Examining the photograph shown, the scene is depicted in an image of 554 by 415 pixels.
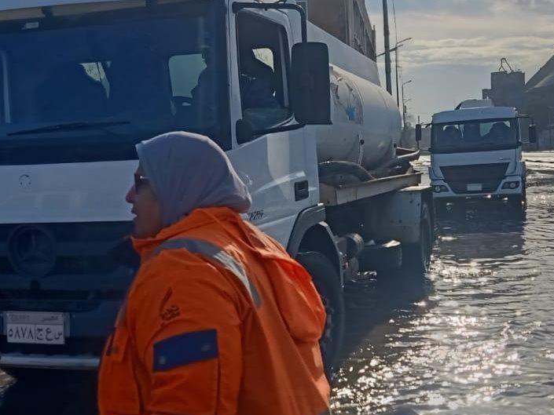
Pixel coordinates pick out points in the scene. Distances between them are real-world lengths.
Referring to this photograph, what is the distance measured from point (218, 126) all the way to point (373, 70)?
660 centimetres

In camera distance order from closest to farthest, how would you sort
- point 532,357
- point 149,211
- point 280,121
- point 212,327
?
point 212,327 < point 149,211 < point 280,121 < point 532,357

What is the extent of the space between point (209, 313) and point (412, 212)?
8.59 m

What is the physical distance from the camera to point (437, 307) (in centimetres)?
870

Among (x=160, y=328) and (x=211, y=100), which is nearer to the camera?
(x=160, y=328)

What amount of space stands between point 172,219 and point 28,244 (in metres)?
2.74

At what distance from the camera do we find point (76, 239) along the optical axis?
14.7 ft

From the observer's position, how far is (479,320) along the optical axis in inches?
310

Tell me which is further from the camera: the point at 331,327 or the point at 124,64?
the point at 331,327

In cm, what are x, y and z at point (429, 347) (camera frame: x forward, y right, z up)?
(696, 132, -122)

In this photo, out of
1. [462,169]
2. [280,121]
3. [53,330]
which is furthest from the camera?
[462,169]

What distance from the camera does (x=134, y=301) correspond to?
190 cm

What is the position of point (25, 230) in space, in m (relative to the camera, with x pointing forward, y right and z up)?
(4.56, -1.39, -0.13)

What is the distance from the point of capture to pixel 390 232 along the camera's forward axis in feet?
32.7

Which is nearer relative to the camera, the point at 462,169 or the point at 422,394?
the point at 422,394

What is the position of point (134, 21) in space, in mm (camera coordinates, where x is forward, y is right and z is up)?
(4803, -831, 1090)

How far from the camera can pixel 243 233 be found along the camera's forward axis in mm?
2111

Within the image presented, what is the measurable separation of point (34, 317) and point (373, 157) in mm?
5956

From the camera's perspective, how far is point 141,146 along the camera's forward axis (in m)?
2.13

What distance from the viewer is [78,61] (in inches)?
188

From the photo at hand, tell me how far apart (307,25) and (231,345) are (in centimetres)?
469

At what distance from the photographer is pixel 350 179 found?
24.8ft

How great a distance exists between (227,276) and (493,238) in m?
13.2
